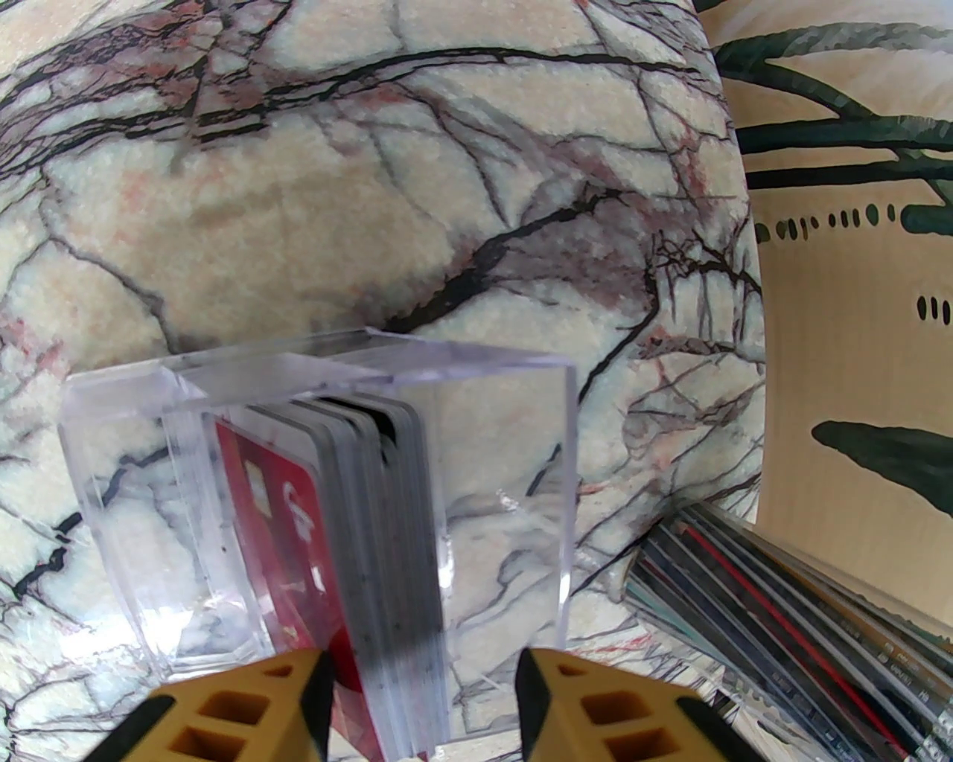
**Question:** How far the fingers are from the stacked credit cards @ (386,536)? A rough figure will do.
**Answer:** 0.03 m.

